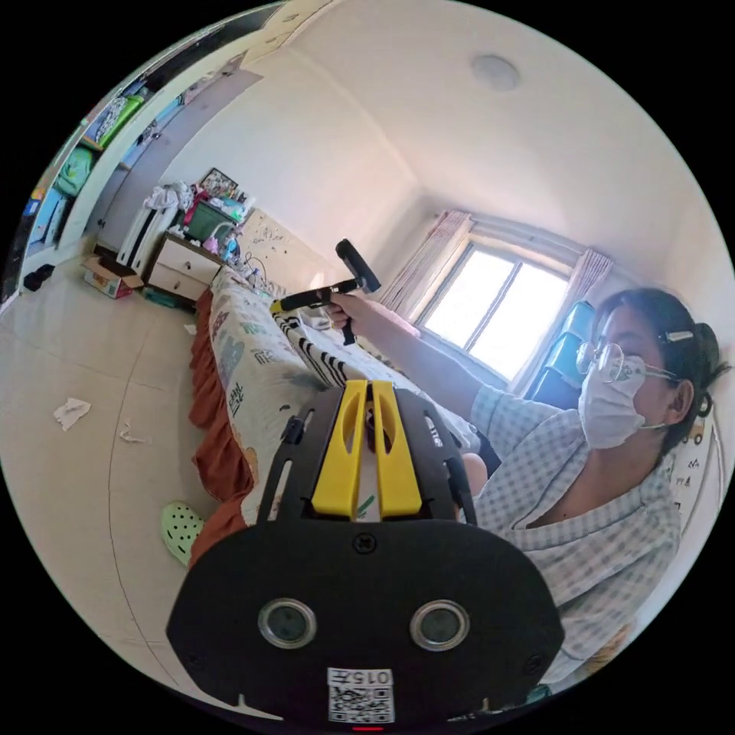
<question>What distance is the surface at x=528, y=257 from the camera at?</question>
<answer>78.3 in</answer>
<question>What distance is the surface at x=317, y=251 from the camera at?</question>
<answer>86.5 in</answer>
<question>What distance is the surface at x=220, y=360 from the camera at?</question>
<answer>21.0 in</answer>
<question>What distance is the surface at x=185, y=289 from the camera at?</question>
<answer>45.9 in</answer>
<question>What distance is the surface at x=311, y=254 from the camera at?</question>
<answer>85.3 in</answer>
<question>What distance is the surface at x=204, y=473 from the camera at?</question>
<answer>14.7 in</answer>
